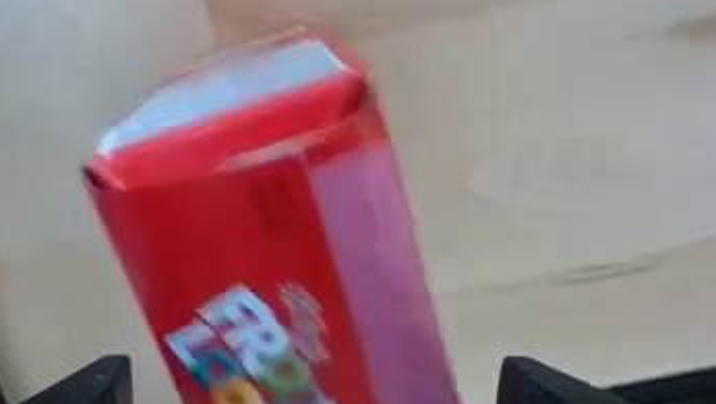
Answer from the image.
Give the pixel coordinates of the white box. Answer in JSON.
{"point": null}
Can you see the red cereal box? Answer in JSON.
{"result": true}
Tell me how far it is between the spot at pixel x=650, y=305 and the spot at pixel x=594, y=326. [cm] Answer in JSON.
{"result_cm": 2.1}
